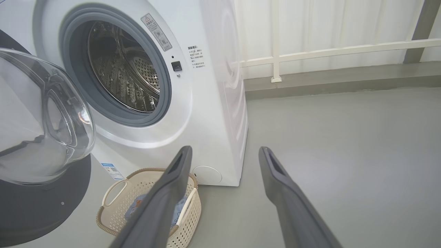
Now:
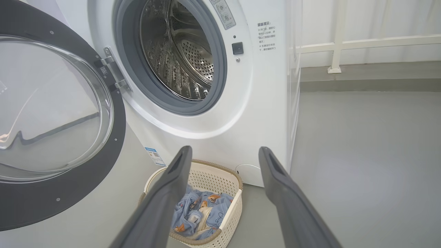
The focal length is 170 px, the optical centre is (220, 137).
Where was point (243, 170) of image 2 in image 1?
[198, 172]
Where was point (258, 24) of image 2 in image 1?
[188, 48]
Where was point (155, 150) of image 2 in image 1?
[112, 165]
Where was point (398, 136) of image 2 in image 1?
[326, 130]
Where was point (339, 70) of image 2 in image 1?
[280, 79]
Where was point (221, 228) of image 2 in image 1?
[178, 224]
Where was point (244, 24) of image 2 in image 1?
[178, 47]
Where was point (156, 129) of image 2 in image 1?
[112, 143]
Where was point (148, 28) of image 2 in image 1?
[97, 48]
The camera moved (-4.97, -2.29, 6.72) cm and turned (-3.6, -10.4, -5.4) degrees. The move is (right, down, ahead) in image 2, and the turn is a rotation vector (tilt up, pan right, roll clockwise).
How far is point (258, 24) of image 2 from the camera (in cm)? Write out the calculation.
Same point in image 1: (188, 48)
Lens distortion: small
Corrected for the turn = (188, 48) rotated by (3.6, 10.4, 5.4) degrees = (228, 34)
Parallax in x = 228 − 258 = -30 px
Pixels from centre = 228 − 220 = 8 px
Depth = (focal length × move right − pixels from centre × move ahead) ÷ parallax = (170 × (-4.97) − 8 × 6.72) ÷ (-30) = (-844.9 − 53.76) ÷ (-30) = -898.66 ÷ (-30) = 30.0 cm
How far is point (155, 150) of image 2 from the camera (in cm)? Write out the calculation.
Same point in image 1: (112, 165)
Lens distortion: small
Corrected for the turn = (112, 165) rotated by (3.6, 10.4, 5.4) degrees = (150, 144)
Parallax in y = 144 − 150 = -6 px, too small to triangulate
Depth ≈ 72.5 cm
